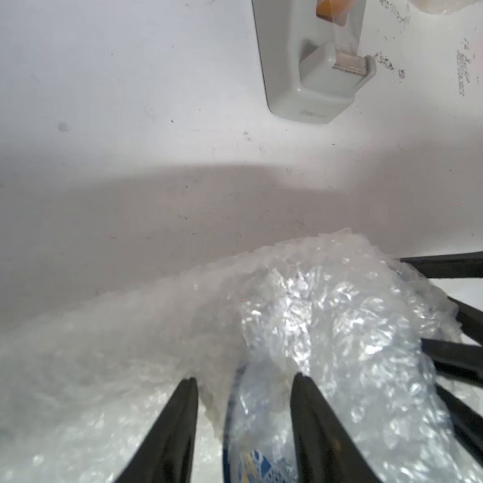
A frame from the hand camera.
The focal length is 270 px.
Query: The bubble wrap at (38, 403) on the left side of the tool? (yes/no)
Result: yes
